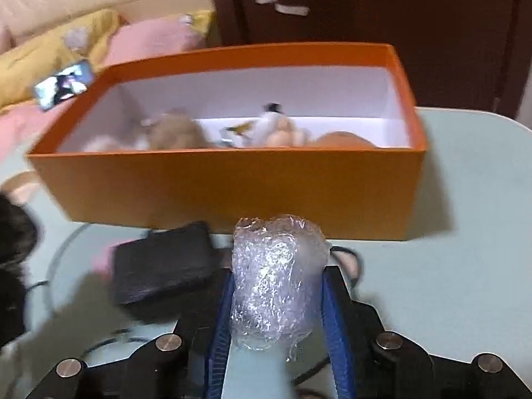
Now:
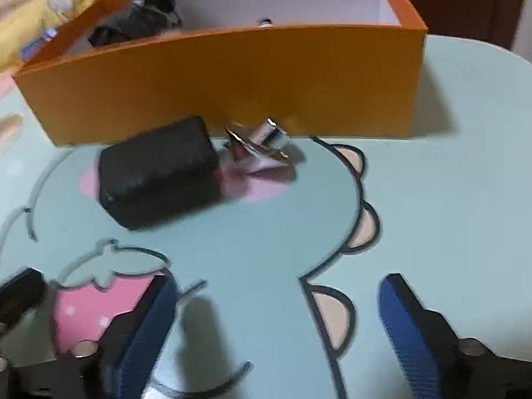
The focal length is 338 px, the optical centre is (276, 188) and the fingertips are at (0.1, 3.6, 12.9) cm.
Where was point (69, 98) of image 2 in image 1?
[81, 186]
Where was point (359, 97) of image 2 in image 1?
[357, 208]
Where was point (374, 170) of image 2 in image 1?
[370, 273]
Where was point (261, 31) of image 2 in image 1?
[264, 152]
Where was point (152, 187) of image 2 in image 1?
[161, 295]
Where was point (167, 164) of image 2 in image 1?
[175, 275]
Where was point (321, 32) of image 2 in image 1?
[322, 154]
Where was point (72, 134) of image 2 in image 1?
[84, 214]
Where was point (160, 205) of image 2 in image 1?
[168, 306]
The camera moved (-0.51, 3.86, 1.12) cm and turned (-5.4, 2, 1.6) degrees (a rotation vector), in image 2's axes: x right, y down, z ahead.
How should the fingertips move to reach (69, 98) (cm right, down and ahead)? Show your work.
In image 1: (81, 186)
Lens distortion: too large to triangulate
Estimated depth ≈ 17.1 cm
Right of the camera ≈ -12.5 cm
Down from the camera ≈ -5.4 cm
From the fingertips = (right, down, depth) − fingertips = (-12.5, -5.4, 17.1) − (0.1, 3.6, 12.9) = (-12.6, -9.0, 4.2) cm
Between the fingers? no
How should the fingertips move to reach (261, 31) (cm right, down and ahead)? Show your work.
In image 1: (264, 152)
Lens distortion: too large to triangulate
Estimated depth ≈ 13.5 cm
Right of the camera ≈ -0.7 cm
Down from the camera ≈ -6.8 cm
From the fingertips = (right, down, depth) − fingertips = (-0.7, -6.8, 13.5) − (0.1, 3.6, 12.9) = (-0.8, -10.4, 0.6) cm
Between the fingers? no
